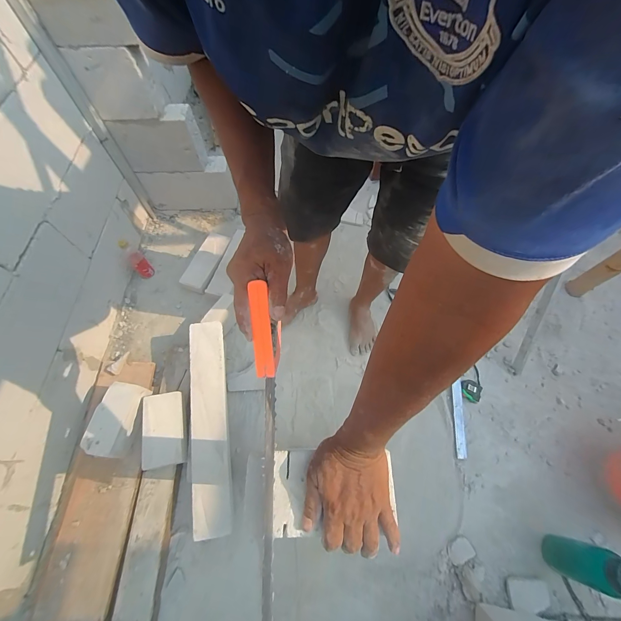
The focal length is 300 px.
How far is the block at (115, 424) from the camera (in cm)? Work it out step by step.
Endpoints: (131, 384), (99, 457)
Physical size ≈ 23.2 cm
Apparent size = √((131 − 99)² + (457 − 384)²) = 80 px
Distance = focal length × physical size ÷ apparent size = 300 × 23.2 ÷ 80 = 87.0 cm
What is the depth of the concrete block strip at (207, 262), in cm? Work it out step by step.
Endpoints: (219, 234), (189, 289)
Physical size ≈ 26.2 cm
Apparent size = √((219 − 189)² + (289 − 234)²) = 63 px
Distance = focal length × physical size ÷ apparent size = 300 × 26.2 ÷ 63 = 124.8 cm
